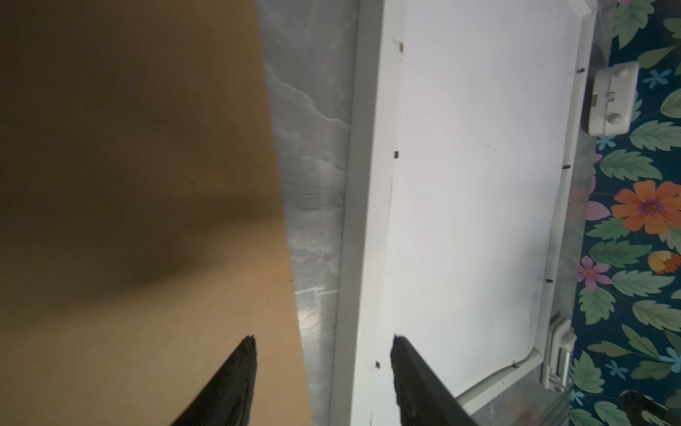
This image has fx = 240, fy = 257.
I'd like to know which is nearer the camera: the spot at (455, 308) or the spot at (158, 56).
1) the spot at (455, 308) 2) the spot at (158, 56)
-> 2
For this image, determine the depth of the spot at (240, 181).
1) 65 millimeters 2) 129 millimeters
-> 2
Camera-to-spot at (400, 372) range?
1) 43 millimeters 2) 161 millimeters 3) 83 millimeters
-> 3
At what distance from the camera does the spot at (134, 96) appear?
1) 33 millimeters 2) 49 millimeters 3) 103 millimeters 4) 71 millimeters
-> 3
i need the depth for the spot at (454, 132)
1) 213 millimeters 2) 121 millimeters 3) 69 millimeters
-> 1
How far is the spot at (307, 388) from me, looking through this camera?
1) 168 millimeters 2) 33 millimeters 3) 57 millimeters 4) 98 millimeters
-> 1
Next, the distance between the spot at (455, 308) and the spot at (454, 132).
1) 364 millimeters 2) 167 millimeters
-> 2
